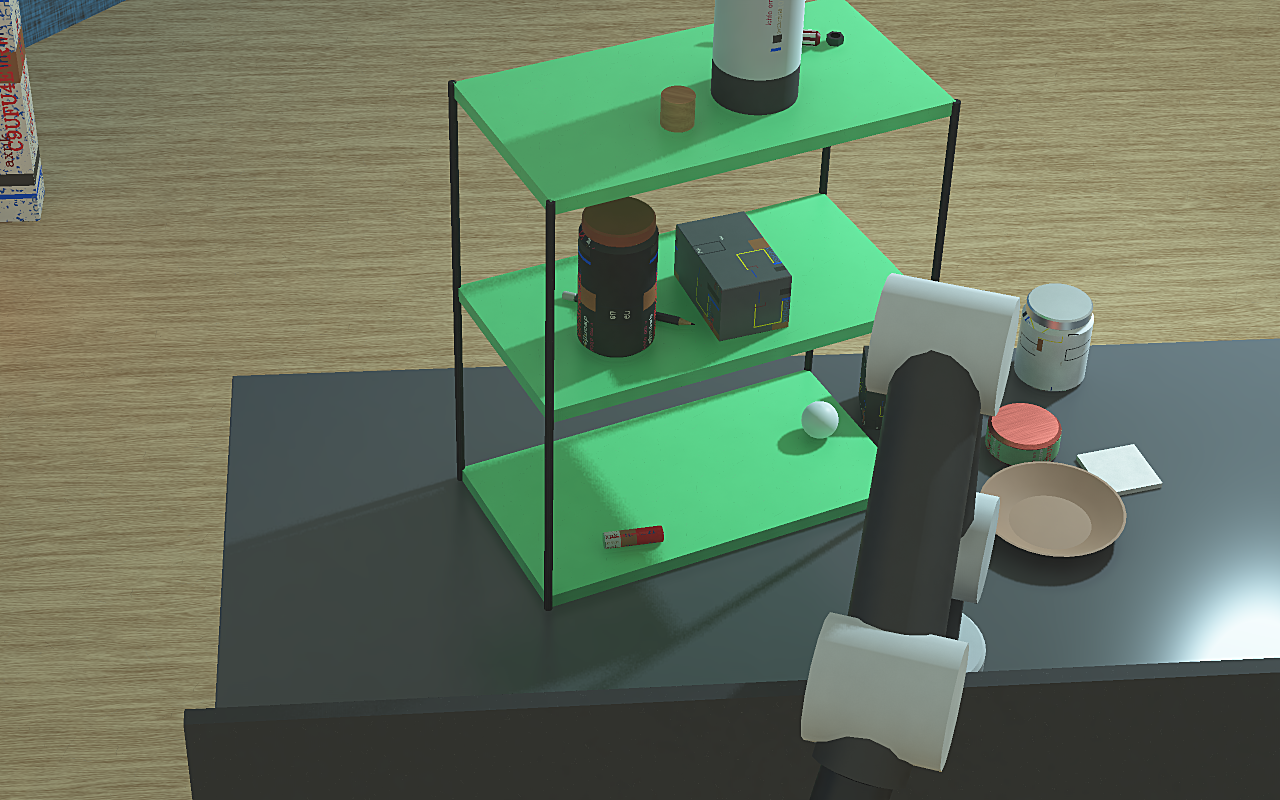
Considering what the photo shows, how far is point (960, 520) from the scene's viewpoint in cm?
218.0

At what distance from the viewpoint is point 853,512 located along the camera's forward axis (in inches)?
111.96

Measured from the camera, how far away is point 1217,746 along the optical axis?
249.0 centimetres

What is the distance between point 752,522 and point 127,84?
7.697ft

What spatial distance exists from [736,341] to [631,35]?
94.28 inches

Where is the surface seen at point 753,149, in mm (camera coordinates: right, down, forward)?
(110, -243, 2471)

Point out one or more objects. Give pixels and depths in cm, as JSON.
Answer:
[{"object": "battery", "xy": [633, 537], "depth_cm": 275.5}]

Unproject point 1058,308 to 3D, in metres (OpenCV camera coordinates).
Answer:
(0.491, -0.107, 2.981)

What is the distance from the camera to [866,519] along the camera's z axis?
86.07 inches

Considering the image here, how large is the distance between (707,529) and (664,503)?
0.208ft

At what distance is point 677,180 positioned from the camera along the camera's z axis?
8.022 feet

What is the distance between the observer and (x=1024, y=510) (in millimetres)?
2850

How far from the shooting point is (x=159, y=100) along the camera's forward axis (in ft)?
15.460

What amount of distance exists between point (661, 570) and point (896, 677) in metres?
0.721

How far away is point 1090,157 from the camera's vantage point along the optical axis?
4642mm

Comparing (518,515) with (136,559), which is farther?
(136,559)

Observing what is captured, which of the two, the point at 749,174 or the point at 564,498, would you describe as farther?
the point at 749,174

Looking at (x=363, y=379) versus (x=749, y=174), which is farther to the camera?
(x=749, y=174)
